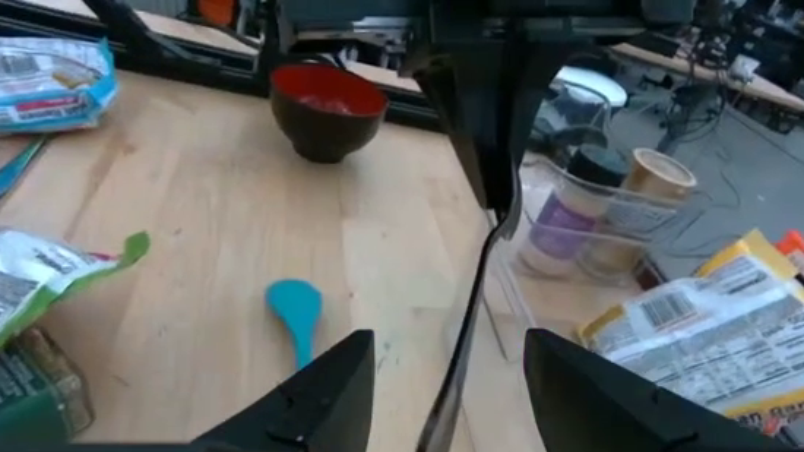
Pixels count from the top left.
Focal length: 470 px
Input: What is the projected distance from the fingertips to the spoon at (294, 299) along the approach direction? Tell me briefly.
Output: 19.4 cm or so.
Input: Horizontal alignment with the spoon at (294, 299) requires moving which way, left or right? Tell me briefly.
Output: Going by the photo, left.
